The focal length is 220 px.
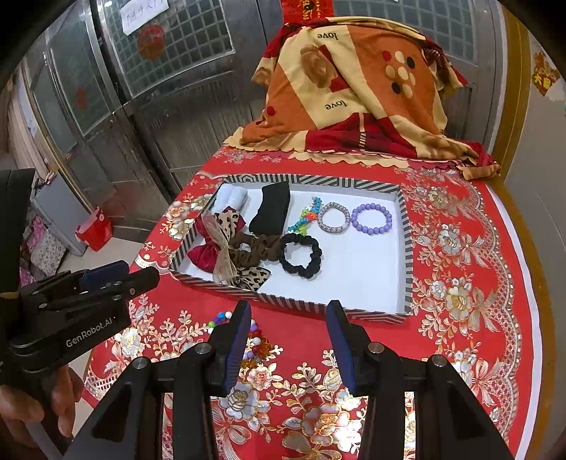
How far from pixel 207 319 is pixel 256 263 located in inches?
4.09

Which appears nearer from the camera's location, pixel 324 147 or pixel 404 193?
pixel 404 193

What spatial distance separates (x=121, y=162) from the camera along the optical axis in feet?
3.450

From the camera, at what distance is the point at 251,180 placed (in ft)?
1.334

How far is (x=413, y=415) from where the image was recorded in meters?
0.159

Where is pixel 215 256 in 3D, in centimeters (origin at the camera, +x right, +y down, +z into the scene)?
(-10.6, 0.8, 31.9)

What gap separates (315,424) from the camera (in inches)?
7.06

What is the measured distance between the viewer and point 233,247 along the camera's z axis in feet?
0.980

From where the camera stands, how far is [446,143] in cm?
37.5

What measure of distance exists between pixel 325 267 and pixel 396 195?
18.7 centimetres

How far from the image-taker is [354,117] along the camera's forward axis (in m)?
0.465

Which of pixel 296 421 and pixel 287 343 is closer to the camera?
pixel 296 421

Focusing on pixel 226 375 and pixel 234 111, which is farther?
pixel 234 111

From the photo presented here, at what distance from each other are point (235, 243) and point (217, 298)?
8.3cm

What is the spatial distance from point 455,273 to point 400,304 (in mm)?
118

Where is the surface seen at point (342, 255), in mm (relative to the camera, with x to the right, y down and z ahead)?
(81, 6, 301)

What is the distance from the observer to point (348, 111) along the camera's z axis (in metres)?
0.469
